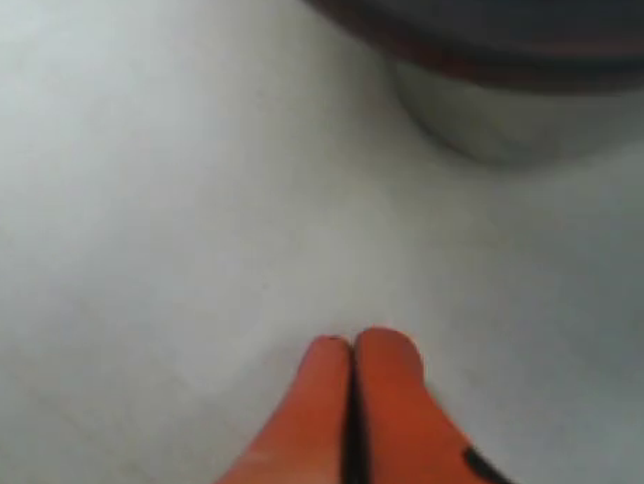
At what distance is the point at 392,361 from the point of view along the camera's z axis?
0.104 m

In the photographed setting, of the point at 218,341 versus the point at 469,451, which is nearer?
the point at 469,451

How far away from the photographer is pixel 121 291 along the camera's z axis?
0.131m

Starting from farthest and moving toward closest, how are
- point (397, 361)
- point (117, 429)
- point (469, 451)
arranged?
1. point (117, 429)
2. point (397, 361)
3. point (469, 451)

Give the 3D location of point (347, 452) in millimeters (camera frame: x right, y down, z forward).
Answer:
(3, 28, 94)

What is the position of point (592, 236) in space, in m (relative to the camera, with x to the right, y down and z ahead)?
(0.055, -0.001, 0.140)

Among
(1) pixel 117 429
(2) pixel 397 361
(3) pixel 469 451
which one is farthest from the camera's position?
(1) pixel 117 429

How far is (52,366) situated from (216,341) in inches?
1.12

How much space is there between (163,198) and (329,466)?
73mm

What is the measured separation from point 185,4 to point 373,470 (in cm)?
10.9

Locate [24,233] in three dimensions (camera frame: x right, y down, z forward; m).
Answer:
(-0.055, -0.002, 0.132)

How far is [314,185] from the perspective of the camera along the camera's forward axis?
139 mm

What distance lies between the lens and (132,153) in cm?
13.8

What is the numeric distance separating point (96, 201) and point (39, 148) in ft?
0.051

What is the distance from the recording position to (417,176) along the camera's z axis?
141 millimetres

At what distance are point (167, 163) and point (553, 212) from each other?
0.079 metres

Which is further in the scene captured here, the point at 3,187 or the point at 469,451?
the point at 3,187

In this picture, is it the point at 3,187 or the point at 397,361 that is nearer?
the point at 397,361

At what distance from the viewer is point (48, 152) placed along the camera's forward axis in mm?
137

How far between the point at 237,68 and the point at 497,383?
0.270 feet

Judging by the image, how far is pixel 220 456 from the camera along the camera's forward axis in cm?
12.5

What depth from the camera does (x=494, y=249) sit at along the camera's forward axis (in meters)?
0.138

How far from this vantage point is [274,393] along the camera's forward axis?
128 mm
